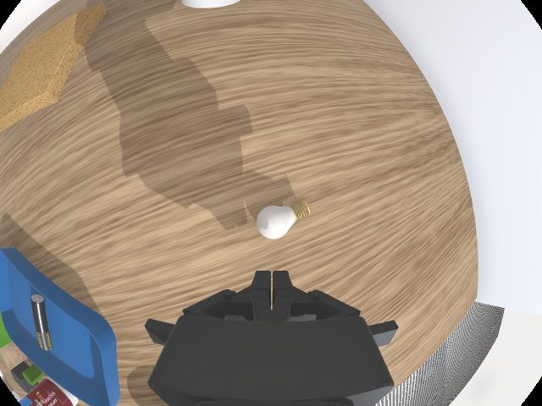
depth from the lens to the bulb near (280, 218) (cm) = 13
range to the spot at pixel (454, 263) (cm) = 19
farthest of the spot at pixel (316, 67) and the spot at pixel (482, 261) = spot at pixel (482, 261)
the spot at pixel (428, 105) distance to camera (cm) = 21
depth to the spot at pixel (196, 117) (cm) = 14
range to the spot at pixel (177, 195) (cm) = 14
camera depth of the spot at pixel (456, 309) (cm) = 19
